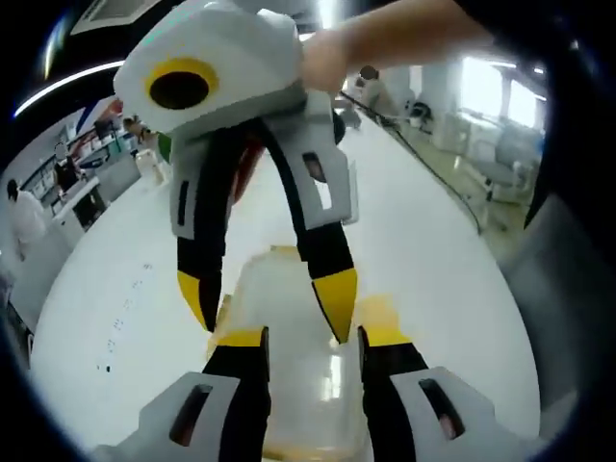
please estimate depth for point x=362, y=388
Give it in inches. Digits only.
5.8
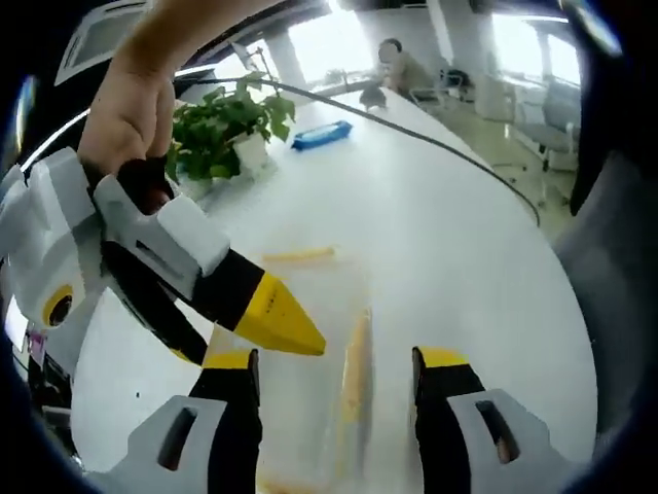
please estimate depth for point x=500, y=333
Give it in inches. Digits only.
5.7
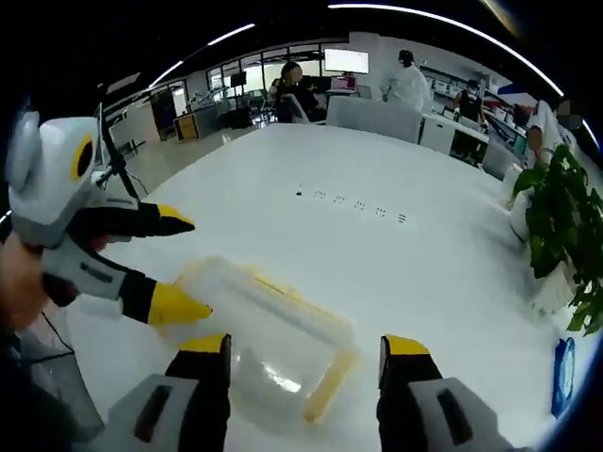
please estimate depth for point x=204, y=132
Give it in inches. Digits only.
145.8
